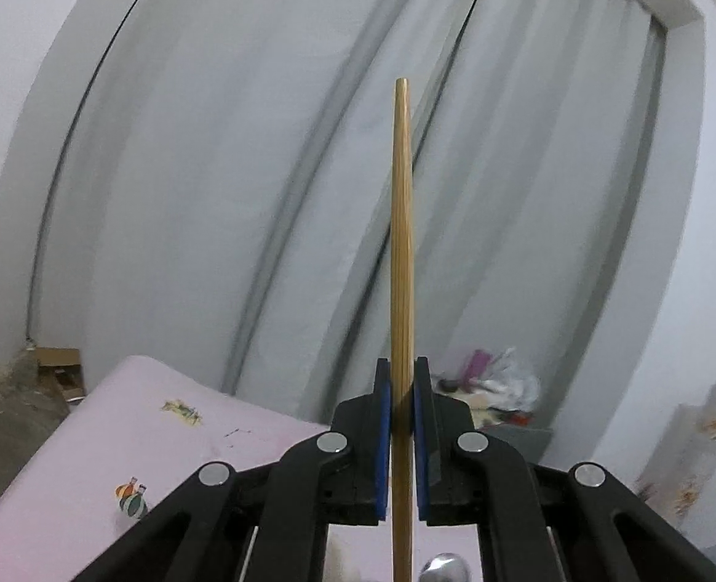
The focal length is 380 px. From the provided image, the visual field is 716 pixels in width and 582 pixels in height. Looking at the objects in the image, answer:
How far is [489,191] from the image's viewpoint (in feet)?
3.99

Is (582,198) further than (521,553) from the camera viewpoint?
Yes

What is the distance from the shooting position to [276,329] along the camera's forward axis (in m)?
1.01

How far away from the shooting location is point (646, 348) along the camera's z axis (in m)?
1.04

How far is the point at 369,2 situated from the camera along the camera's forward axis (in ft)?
3.05

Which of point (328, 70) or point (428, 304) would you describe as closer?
point (328, 70)

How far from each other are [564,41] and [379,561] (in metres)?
1.70

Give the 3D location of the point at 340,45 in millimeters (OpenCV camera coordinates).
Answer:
(-72, -718, 946)

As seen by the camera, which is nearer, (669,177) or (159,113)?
(159,113)

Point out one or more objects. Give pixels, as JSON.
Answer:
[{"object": "wooden chopstick", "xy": [402, 268]}]

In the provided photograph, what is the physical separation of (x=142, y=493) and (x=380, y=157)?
94.4cm

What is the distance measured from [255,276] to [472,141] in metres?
0.79

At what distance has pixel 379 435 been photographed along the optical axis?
0.306ft

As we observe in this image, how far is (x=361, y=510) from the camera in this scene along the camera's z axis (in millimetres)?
74

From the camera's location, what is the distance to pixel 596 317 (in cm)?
134.0

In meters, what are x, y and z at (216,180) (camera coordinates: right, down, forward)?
(-0.388, -0.290, 0.939)

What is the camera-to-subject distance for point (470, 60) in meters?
0.98

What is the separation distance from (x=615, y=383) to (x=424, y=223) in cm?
91.8
